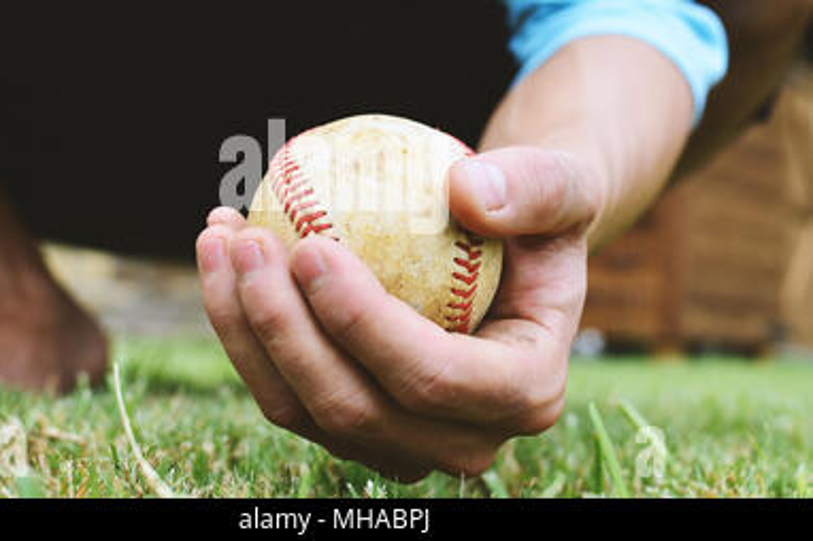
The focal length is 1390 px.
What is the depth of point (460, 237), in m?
0.409
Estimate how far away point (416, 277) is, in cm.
40.4
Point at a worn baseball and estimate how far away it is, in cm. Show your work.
Location: (384, 211)
Endpoints: (290, 141), (492, 292)
Apparent size = sqrt((492 - 290)^2 + (292 - 141)^2) = 252 px
Actual size ≈ 7.4 cm
Depth = focal length * actual size / apparent size = 1390 * 7.4 / 252 = 40.8 cm
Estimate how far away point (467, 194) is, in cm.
38.9
